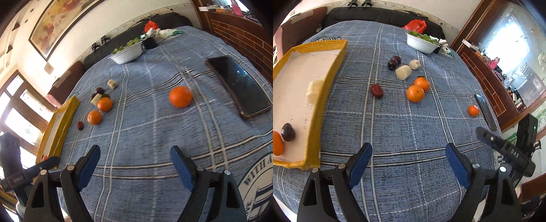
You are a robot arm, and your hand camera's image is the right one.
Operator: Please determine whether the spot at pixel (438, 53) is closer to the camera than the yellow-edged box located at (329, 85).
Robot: No
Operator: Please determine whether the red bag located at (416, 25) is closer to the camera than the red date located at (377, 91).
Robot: No
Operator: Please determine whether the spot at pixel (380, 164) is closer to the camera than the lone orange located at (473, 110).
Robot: Yes
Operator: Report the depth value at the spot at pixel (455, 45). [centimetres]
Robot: 130.9 centimetres
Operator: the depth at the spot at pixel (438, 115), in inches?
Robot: 8.8 inches
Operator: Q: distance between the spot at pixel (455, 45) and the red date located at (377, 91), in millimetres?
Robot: 1773 millimetres
